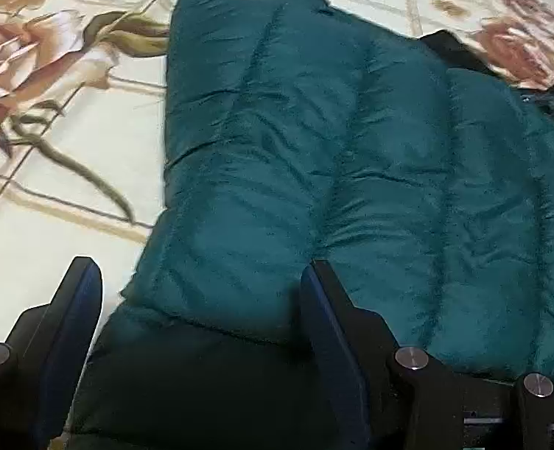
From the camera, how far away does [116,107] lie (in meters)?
0.24

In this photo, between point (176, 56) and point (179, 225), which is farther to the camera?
point (176, 56)

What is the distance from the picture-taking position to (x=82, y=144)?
0.718ft

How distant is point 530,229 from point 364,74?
108 mm

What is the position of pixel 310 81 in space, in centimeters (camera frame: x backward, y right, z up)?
(-19.8, 1.6, 6.4)

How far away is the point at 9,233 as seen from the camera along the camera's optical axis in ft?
0.59

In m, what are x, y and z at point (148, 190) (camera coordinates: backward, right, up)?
(-0.212, -0.061, 0.016)

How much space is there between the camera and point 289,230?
166mm

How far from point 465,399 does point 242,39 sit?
0.604ft

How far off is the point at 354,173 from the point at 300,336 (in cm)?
7.0

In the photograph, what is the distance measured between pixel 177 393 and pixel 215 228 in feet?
0.19

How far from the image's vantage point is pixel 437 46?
0.30 m

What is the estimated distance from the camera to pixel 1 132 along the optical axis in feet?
0.70

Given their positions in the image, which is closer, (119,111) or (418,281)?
(418,281)

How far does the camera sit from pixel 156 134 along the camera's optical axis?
233 mm

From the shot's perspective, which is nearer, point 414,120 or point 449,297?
point 449,297

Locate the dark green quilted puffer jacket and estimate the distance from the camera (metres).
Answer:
(412,153), 0.189 metres

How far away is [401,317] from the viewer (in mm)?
156
